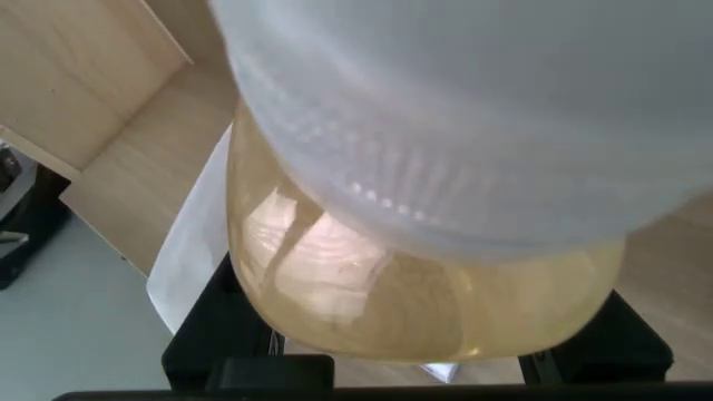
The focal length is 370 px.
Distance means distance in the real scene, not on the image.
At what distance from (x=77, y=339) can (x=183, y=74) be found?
1.12 metres

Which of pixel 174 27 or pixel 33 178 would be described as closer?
pixel 174 27

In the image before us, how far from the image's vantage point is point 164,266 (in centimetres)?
37.0

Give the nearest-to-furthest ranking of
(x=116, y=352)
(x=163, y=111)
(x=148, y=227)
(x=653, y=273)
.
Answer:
(x=653, y=273) → (x=148, y=227) → (x=163, y=111) → (x=116, y=352)

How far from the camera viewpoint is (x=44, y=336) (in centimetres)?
127.5

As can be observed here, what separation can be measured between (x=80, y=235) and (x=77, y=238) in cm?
2.0

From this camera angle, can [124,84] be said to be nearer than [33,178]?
Yes

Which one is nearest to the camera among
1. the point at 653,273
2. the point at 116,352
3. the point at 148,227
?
the point at 653,273

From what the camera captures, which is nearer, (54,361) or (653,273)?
(653,273)

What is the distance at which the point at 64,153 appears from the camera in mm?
598

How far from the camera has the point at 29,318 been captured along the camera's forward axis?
132.5cm

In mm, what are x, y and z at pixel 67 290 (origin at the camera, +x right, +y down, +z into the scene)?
(-1090, 348, 1357)

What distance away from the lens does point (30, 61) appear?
1.701 ft

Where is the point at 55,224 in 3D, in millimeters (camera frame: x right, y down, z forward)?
(-1208, 106, 1443)

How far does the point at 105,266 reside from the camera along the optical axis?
1.38 metres

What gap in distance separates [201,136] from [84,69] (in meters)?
0.20

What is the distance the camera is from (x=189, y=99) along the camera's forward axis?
651 mm

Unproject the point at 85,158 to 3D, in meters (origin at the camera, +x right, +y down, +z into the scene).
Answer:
(-0.470, -0.068, 0.624)

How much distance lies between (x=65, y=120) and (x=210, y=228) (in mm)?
378

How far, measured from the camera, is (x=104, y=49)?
22.66 inches

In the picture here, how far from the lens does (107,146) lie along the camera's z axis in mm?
634

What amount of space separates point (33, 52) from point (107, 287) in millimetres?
1080

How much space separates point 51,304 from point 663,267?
176.5 centimetres
